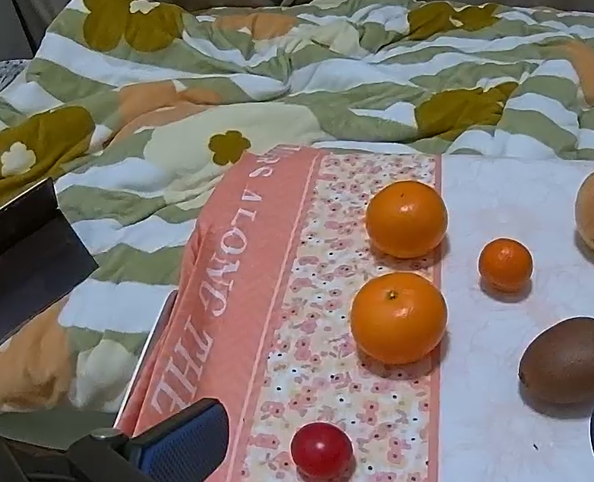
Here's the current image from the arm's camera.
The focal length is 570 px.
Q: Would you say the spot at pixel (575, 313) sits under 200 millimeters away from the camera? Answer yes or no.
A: no
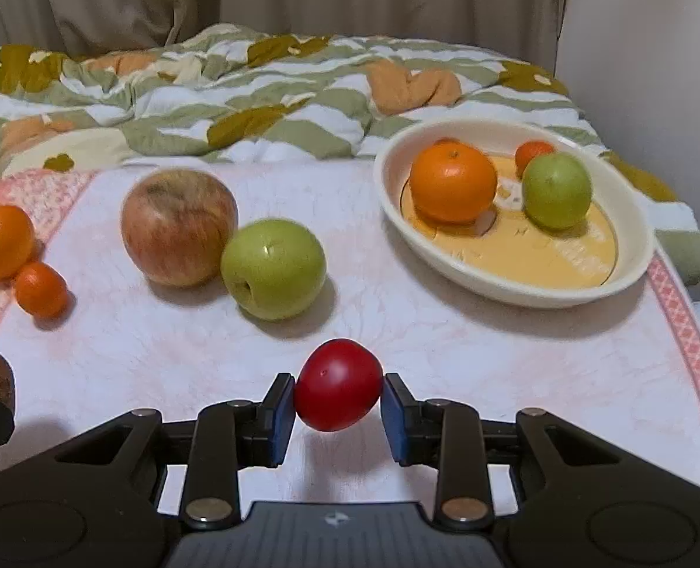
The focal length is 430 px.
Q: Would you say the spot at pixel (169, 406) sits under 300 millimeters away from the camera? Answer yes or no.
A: yes
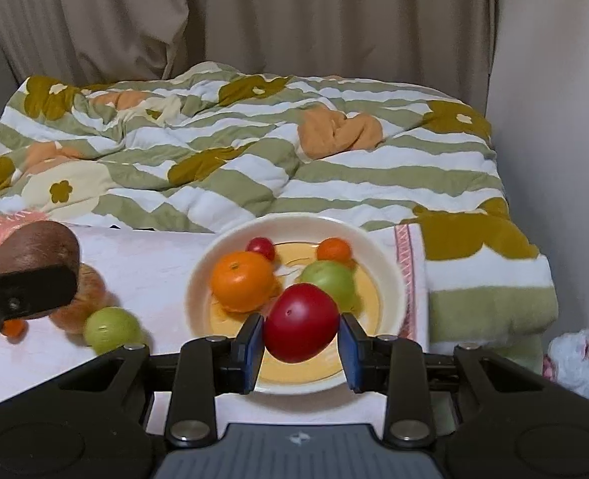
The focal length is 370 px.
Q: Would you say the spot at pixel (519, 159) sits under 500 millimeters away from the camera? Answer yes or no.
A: no
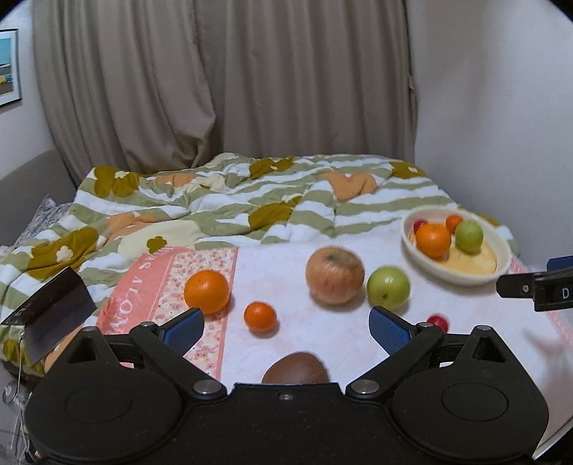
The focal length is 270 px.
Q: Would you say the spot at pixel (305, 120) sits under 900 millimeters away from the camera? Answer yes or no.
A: no
